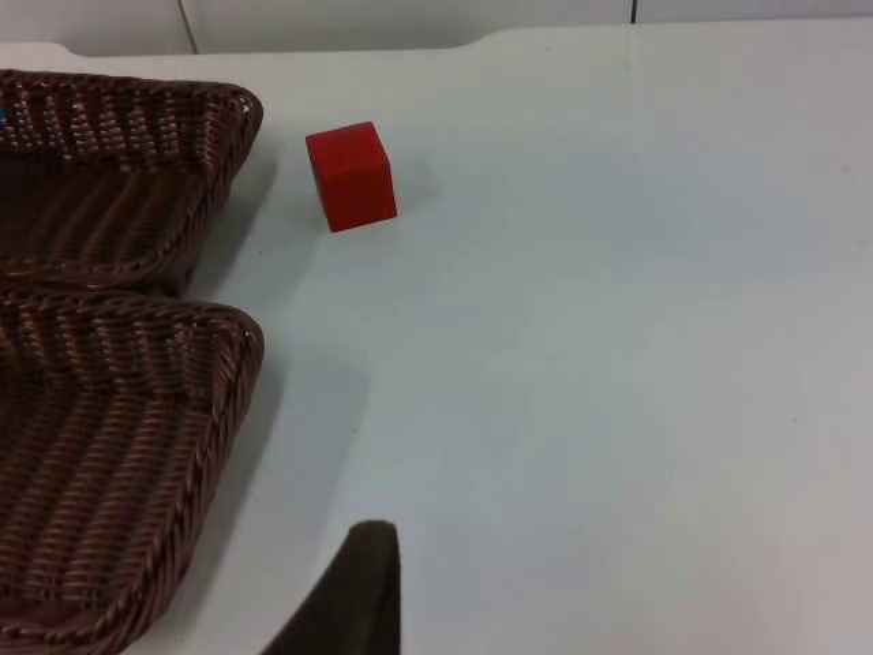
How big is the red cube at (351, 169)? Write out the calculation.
Real size ≈ 6.9 cm
Opposite edges: (341, 126), (365, 224)
Apparent size = √((365 − 341)² + (224 − 126)²) = 101 px
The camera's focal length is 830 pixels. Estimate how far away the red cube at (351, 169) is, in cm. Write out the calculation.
Distance = focal length × real size / apparent size = 830 × 6.9 / 101 = 56.7 cm
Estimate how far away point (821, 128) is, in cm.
61.2
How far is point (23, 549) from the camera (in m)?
0.426
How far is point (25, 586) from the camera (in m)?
0.413
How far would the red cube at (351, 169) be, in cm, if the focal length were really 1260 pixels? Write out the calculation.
Distance = focal length × real size / apparent size = 1260 × 6.9 / 101 = 86.1 cm
